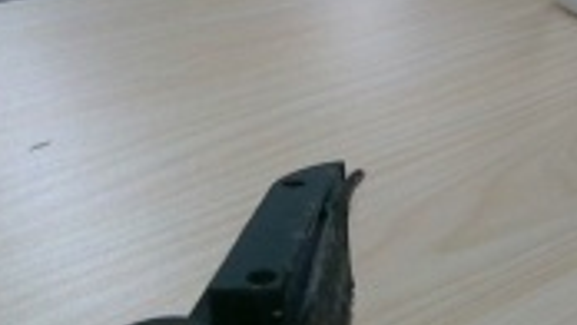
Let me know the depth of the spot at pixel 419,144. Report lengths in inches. Approximately 11.4 inches.
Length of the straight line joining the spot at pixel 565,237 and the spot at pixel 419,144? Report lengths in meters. 0.079 meters
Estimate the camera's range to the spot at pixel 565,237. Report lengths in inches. 9.0 inches or so.
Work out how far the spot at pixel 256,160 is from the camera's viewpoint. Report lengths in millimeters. The spot at pixel 256,160 sits about 292 millimeters away.
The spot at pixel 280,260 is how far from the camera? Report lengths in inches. About 3.0 inches.
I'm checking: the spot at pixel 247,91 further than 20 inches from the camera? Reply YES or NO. NO
